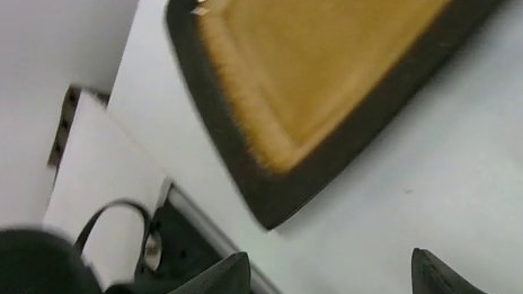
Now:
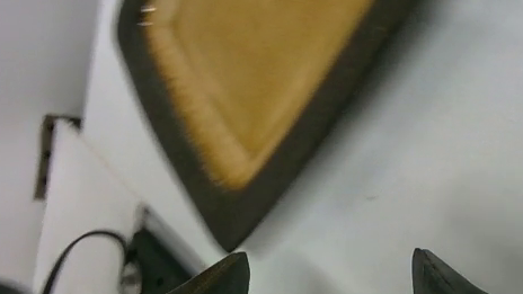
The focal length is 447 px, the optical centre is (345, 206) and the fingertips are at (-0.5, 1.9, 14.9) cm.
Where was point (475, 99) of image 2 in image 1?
[513, 115]
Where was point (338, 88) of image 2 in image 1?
[394, 91]
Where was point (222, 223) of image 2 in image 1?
[263, 202]
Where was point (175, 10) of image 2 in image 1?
[229, 3]
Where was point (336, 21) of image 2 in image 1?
[395, 33]
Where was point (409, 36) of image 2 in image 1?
[461, 55]
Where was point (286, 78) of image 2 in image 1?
[339, 77]
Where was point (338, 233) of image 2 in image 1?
[373, 222]
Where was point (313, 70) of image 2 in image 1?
[368, 73]
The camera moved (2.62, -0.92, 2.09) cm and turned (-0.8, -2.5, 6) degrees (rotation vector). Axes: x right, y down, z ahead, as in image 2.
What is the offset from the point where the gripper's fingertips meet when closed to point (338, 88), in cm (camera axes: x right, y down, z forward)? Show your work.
In image 1: (394, 91)
Lens distortion: small
With the camera's turn undone = (394, 91) rotated by (0.8, 2.5, -6) degrees = (401, 78)
Shift in x = 401 - 338 = 63 px
Pixels from centre = 401 - 345 = 56 px
Depth = (focal length * move right - pixels from centre * move ahead) / shift = (447 * 2.62 - 56 * 2.09) / 63 = (1171.14 - 117.04) / 63 = 1054.1 / 63 = 16.7 cm
Right of the camera = (x - centre x) * depth / focal length = (338 - 345) * 16.7 / 447 = -0.3 cm
Down from the camera = (y - centre y) * depth / focal length = (88 - 206) * 16.7 / 447 = -4.4 cm
Offset = (right, down, depth) - fingertips = (-0.3, -4.4, 16.7) - (-0.5, 1.9, 14.9) = (0.2, -6.3, 1.8) cm
Between the fingers? no
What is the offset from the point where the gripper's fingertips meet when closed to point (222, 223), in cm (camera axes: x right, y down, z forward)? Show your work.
In image 1: (263, 202)
Lens distortion: small
With the camera's turn undone = (263, 202) rotated by (0.8, 2.5, -6) degrees = (283, 203)
Shift in x = 283 - 222 = 61 px
Pixels from centre = 283 - 345 = -62 px
Depth = (focal length * move right - pixels from centre * move ahead) / shift = (447 * 2.62 - (-62) * 2.09) / 61 = (1171.14 - (-129.58)) / 61 = 1300.72 / 61 = 21.3 cm
Right of the camera = (x - centre x) * depth / focal length = (222 - 345) * 21.3 / 447 = -5.9 cm
Down from the camera = (y - centre y) * depth / focal length = (223 - 206) * 21.3 / 447 = 0.8 cm
Offset = (right, down, depth) - fingertips = (-5.9, 0.8, 21.3) - (-0.5, 1.9, 14.9) = (-5.4, -1.1, 6.4) cm
Between the fingers? no
